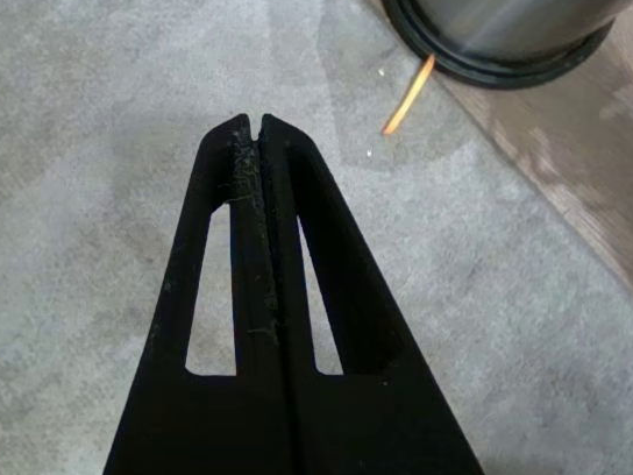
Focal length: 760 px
Input: Q: distance between the surface at (136,45) and the surface at (158,127)?
(A) 0.086 m
(B) 0.058 m
Output: A
Input: How far is the surface at (128,232) located from the surface at (538,160)?
(A) 0.395 m
(B) 0.191 m
Output: A
Input: Not the pixel distance, the real one: how far is the surface at (61,381) from the surface at (539,224)?
(A) 0.465 m
(B) 0.764 m
Output: A
Input: Which has the lower depth value, the surface at (56,373) or the surface at (538,160)?
(A) the surface at (56,373)
(B) the surface at (538,160)
Output: A
